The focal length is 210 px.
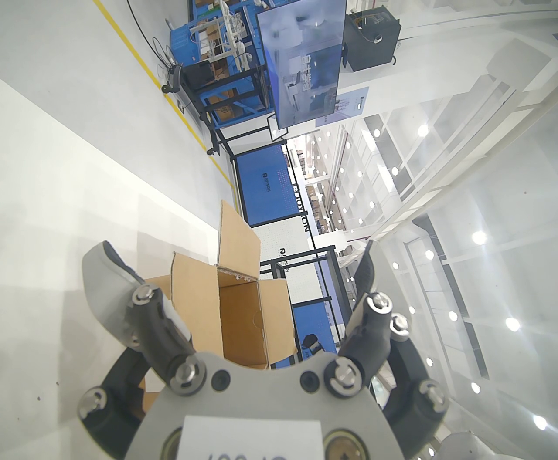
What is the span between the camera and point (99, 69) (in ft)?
3.815

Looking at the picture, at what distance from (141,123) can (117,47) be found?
21.34 inches

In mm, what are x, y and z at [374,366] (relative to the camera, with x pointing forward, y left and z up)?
(63, -33, -41)

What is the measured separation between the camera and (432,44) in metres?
2.894

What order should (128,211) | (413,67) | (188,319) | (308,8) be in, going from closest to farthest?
(188,319)
(128,211)
(308,8)
(413,67)

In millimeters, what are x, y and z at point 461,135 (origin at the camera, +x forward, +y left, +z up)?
(3683, -3674, 1860)

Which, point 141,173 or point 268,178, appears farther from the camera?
point 268,178

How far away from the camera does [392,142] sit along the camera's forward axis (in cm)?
457.7

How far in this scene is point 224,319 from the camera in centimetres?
56.9

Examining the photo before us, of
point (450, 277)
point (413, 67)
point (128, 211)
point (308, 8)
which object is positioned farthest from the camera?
point (450, 277)

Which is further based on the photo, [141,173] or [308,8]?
[308,8]

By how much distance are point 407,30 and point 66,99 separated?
14.513ft

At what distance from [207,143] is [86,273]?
3.121 metres

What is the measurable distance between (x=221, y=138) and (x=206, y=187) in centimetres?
124.3

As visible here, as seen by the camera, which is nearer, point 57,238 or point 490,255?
point 57,238

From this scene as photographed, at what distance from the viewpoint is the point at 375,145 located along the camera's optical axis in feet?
16.060

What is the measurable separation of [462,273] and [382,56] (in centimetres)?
441.7

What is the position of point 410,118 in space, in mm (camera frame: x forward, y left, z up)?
(4130, -2970, 2381)

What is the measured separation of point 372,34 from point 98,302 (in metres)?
3.901

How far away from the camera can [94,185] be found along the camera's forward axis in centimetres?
32.2

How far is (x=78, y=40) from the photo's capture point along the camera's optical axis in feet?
3.351

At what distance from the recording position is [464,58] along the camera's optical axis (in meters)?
2.804

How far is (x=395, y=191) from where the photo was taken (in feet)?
16.236
